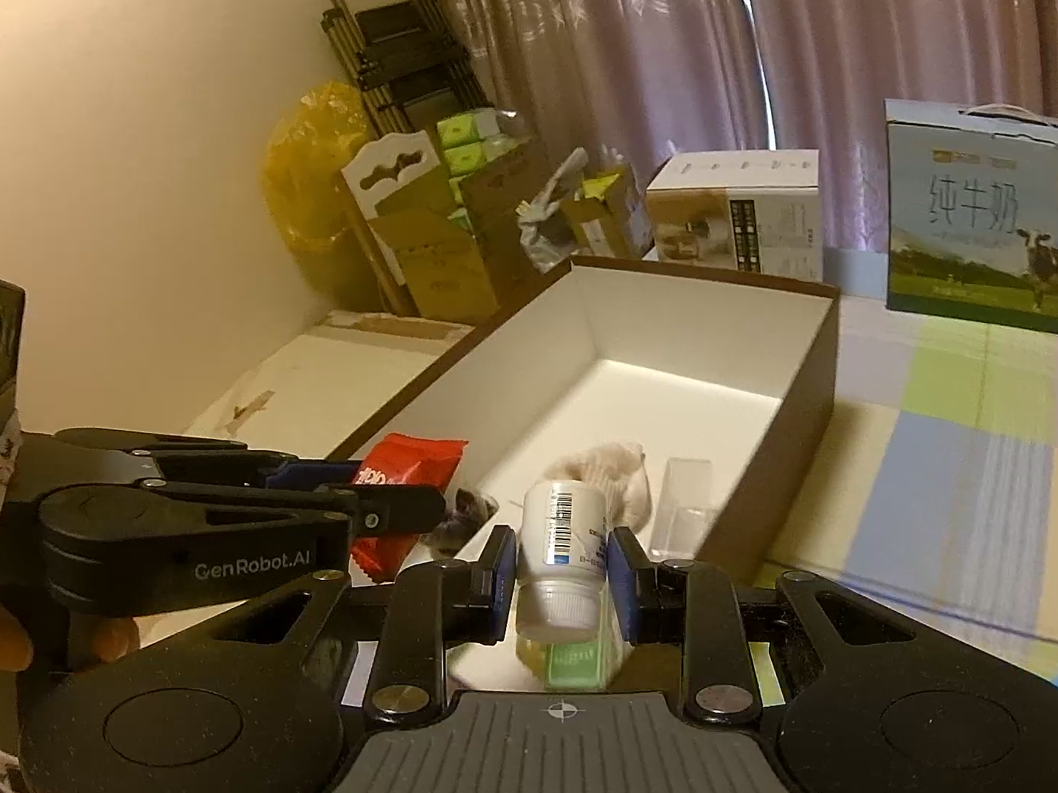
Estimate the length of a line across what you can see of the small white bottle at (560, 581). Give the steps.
Actual span ≈ 4.3 cm
Opposite edges: (558, 643), (565, 480)
Span in the image = sqrt((565 - 558)^2 + (643 - 480)^2) = 163 px
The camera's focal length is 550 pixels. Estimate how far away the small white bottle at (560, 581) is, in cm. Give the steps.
Depth = focal length * actual span / span in the image = 550 * 4.3 / 163 = 14.5 cm
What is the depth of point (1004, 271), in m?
0.395
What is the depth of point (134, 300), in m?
1.144
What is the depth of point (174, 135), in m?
1.085
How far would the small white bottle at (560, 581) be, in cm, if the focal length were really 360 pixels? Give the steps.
Depth = focal length * actual span / span in the image = 360 * 4.3 / 163 = 9.5 cm
